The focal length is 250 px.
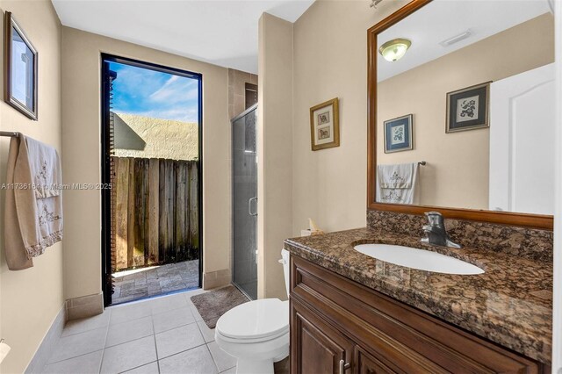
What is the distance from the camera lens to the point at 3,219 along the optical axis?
1240 mm

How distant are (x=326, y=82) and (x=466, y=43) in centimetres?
88

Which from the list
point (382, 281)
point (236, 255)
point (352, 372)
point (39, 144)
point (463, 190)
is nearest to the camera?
point (382, 281)

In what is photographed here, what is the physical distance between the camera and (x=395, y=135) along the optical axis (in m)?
1.27

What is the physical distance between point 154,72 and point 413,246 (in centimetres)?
301

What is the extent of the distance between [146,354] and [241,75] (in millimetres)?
2871

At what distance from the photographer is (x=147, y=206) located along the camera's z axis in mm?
3377

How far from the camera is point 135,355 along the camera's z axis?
1760mm

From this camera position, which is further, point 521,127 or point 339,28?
point 339,28

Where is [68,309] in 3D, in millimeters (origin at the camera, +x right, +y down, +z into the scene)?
(-1886, 1085, 2199)

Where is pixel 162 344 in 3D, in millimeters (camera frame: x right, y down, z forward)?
(-897, 1188, 1871)

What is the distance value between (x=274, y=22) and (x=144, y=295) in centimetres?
293

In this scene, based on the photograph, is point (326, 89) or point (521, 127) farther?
point (326, 89)

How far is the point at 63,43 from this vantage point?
7.16 feet

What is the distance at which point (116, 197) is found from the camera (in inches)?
124

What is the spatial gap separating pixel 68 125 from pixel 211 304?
6.90ft

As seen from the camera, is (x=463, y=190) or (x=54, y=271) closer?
(x=463, y=190)

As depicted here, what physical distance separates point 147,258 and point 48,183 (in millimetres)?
2129

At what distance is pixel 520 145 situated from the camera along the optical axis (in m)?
0.85

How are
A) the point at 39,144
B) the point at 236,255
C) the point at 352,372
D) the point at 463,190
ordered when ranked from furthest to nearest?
the point at 236,255 → the point at 39,144 → the point at 463,190 → the point at 352,372

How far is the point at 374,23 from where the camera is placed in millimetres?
1394

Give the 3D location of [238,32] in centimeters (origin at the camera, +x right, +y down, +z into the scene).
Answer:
(-38, -138, 221)

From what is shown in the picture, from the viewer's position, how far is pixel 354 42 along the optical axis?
1.52 m
